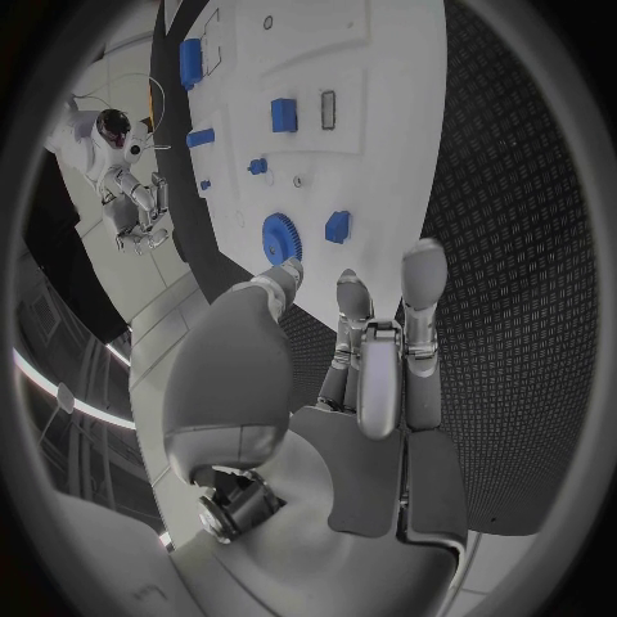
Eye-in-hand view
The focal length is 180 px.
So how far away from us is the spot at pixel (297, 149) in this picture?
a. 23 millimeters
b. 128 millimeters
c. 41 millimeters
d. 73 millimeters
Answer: b
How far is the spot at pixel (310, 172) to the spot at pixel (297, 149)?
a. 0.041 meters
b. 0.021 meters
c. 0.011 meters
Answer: b
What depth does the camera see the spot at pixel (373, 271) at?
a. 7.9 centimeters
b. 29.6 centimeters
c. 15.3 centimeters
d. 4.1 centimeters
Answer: c
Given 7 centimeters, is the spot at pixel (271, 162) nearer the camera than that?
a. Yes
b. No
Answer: b
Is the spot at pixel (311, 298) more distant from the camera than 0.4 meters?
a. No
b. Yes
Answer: a
